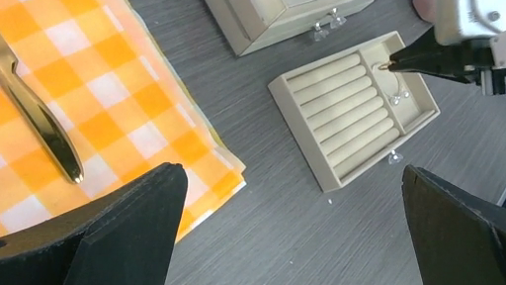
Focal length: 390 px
- Is it false that the gold knife near column 0, row 57 sits right of the photo's centre?
- yes
- Which thirds line could the gold knife near column 0, row 57 reach without crossing the centre of the frame: right or left?
- left
